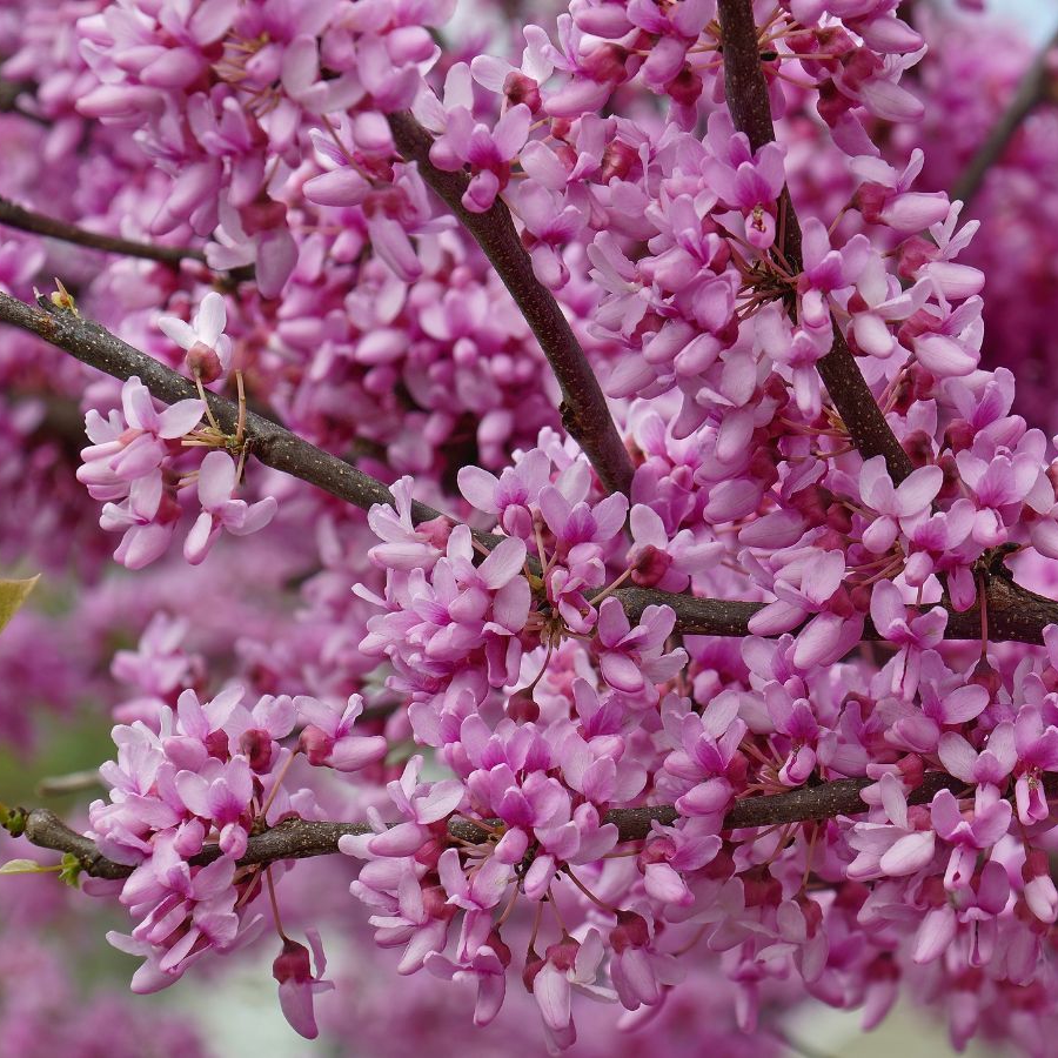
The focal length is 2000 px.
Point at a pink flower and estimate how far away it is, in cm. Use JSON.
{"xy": [222, 507], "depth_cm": 25.1}
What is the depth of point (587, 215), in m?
0.248
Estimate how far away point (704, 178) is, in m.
0.235
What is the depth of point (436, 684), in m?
0.251
